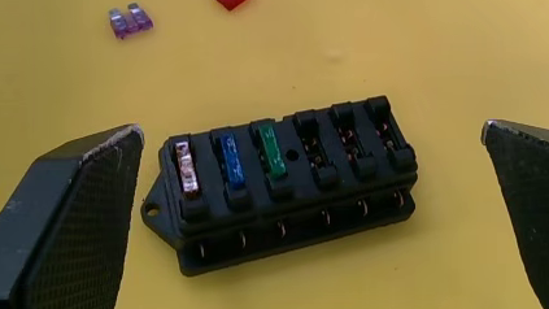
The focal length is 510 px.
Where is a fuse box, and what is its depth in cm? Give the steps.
Pixel: (266, 187)
Edges: (143, 216), (410, 146)
Span in the image = √((410 - 143)² + (216 - 146)²) = 276 px
Physical span ≈ 10.7 cm
Distance = focal length × physical span / span in the image = 510 × 10.7 / 276 = 19.8 cm
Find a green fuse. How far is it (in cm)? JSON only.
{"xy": [275, 162], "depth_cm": 18.9}
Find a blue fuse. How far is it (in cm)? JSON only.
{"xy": [235, 175], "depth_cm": 18.4}
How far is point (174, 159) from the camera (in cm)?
19.0
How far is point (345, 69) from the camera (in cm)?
26.0
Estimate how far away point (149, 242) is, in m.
0.199
